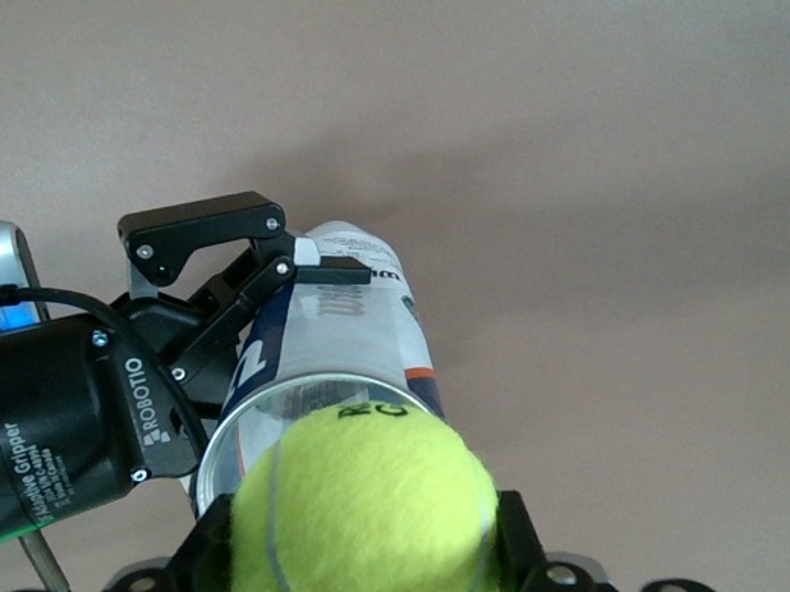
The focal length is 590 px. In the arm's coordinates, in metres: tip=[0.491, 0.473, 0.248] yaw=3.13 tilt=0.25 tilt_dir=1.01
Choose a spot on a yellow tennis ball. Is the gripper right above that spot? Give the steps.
Yellow tennis ball: pixel (366, 527)
Spot straight below the gripper: (436, 269)
Error right in the image ≈ 0.007 m (measured parallel to the ground, though from here the point appears left of the landing spot)
Error up in the image ≈ 0.025 m (measured parallel to the ground, though from here the point appears below the landing spot)
Image right, in the arm's axes = (cos(yaw), sin(yaw)) = (cos(3.13), sin(3.13)) = (-1.000, 0.012)
Image up, in the arm's axes = (-sin(yaw), cos(yaw)) = (-0.012, -1.000)
Move = error right · image right + error up · image up = 0.007 · (-1.000, 0.012) + 0.025 · (-0.012, -1.000) = (-0.007, -0.025) m
New position = tip + move = (0.491, 0.473) + (-0.007, -0.025) = (0.484, 0.448) m
Distance to move = √((-0.007)² + (-0.025)²) = 0.026 m
Lined up (within 0.02 m)? 0.026 ≥ 0.02, so no
